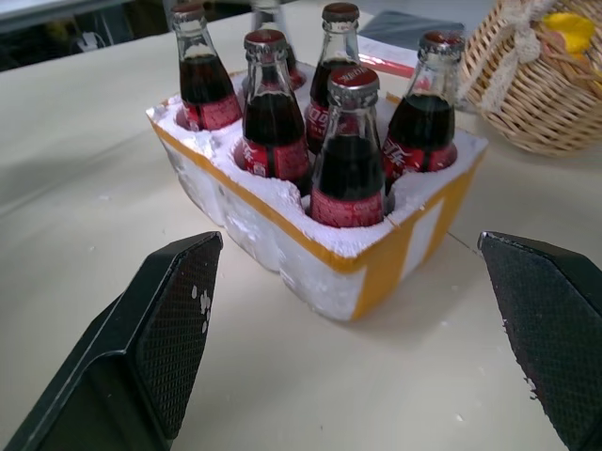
What's the camera's distance to the wicker basket near (540, 80)? Answer in metres. Digits only. Answer: 0.369
I need the depth offset of the spot at (40, 197) relative to the spot at (149, 308), please. Answer in metres. Digits only. Answer: 0.349
How much larger is the depth of the spot at (401, 159) than that of the spot at (329, 184)? Answer in metres. Digits only. Answer: 0.046
From this vantage point, how far off is the spot at (468, 139)? Answer in metres. Digits only. Answer: 0.288
What's the spatial distance between the wicker basket near (540, 80) and the spot at (314, 340)? Answer in metres. Digits only. Answer: 0.340
Please determine how far apart the spot at (329, 184) and the spot at (468, 139) are. Answer in metres. Digits only. Answer: 0.136
From the camera, how far is the spot at (314, 340)? Answer in metres. Digits only. Answer: 0.287
Estimate the distance that separates the spot at (401, 159) and the spot at (301, 153). Answer in metres. Digits only. Answer: 0.075
